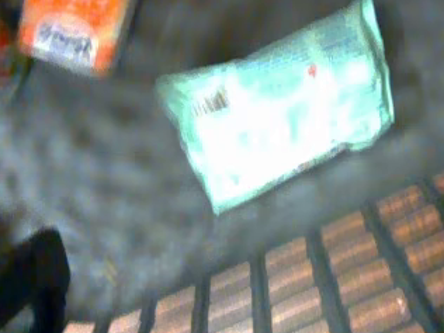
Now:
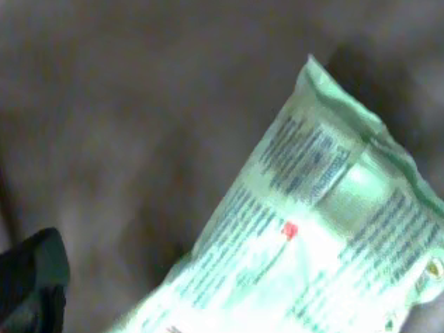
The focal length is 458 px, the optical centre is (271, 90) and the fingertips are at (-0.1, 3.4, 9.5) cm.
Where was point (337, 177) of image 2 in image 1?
[352, 56]
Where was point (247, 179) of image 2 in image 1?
[303, 34]
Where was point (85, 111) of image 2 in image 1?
out of view
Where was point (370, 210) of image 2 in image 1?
[359, 84]
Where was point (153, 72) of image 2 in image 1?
out of view
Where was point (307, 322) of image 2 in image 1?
[294, 122]
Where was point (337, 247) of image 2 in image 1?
[333, 92]
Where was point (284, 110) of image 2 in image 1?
[340, 10]
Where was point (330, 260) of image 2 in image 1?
[324, 98]
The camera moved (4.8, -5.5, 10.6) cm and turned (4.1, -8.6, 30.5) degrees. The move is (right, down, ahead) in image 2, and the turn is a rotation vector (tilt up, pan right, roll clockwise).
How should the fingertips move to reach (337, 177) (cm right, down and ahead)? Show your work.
Same point in image 1: (352, 56)
Lens distortion: small
Corrected for the turn = (352, 56) rotated by (-4.1, 8.6, -30.5) degrees = (400, 31)
Parallax in y = 31 − 177 = -146 px
Pixels from centre = 31 − 90 = -59 px
Depth = (focal length × move down − pixels from centre × move ahead) ÷ parallax = (458 × (-5.5) − (-59) × 10.6) ÷ (-146) = (-2519 − (-625.4)) ÷ (-146) = -1893.6 ÷ (-146) = 13.0 cm
Right of the camera = (x − centre x) × depth ÷ focal length = (337 − 271) × 13.0 ÷ 458 = 1.9 cm
Down from the camera = (y − centre y) × depth ÷ focal length = (177 − 90) × 13.0 ÷ 458 = 2.5 cm
Offset = (right, down, depth) − fingertips = (1.9, 2.5, 13.0) − (-0.1, 3.4, 9.5) = (2.0, -0.9, 3.5) cm
Would the fingertips close on that exact spot? no
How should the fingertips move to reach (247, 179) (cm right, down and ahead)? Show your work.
Same point in image 1: (303, 34)
Lens distortion: small
Corrected for the turn = (303, 34) rotated by (-4.1, 8.6, -30.5) degrees = (345, 38)
Parallax in y = 38 − 179 = -141 px
Pixels from centre = 38 − 90 = -52 px
Depth = (focal length × move down − pixels from centre × move ahead) ÷ parallax = (458 × (-5.5) − (-52) × 10.6) ÷ (-141) = (-2519 − (-551.2)) ÷ (-141) = -1967.8 ÷ (-141) = 14.0 cm
Right of the camera = (x − centre x) × depth ÷ focal length = (247 − 271) × 14.0 ÷ 458 = -0.7 cm
Down from the camera = (y − centre y) × depth ÷ focal length = (179 − 90) × 14.0 ÷ 458 = 2.7 cm
Offset = (right, down, depth) − fingertips = (-0.7, 2.7, 14.0) − (-0.1, 3.4, 9.5) = (-0.6, -0.7, 4.5) cm
Would the fingertips close on that exact spot? no
